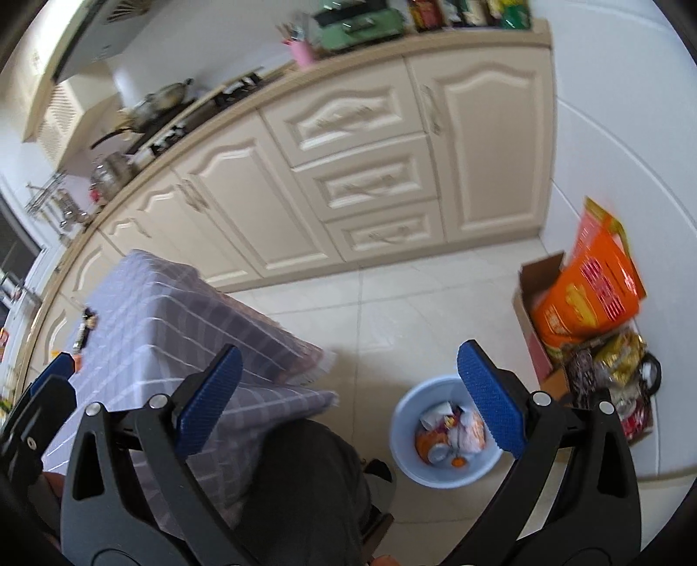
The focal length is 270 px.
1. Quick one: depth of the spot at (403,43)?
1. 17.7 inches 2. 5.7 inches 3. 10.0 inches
1
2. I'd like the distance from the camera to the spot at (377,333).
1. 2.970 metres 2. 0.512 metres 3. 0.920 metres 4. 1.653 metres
3
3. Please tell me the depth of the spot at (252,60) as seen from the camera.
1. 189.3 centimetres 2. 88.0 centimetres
2
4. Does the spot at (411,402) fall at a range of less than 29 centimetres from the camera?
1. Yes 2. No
2
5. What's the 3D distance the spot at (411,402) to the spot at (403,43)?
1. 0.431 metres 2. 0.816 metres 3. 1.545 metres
2
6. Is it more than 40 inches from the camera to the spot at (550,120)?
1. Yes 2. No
2
